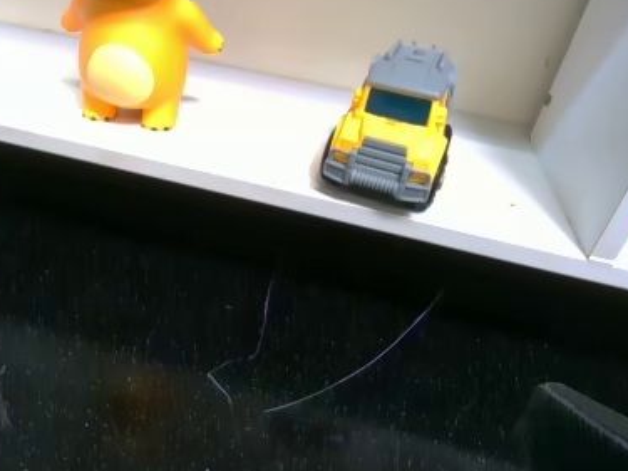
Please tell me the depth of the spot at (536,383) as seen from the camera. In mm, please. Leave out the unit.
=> 342
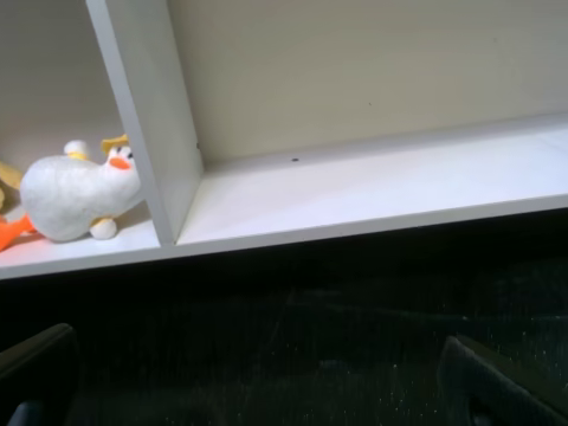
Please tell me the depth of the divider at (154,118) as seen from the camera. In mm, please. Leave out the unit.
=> 303
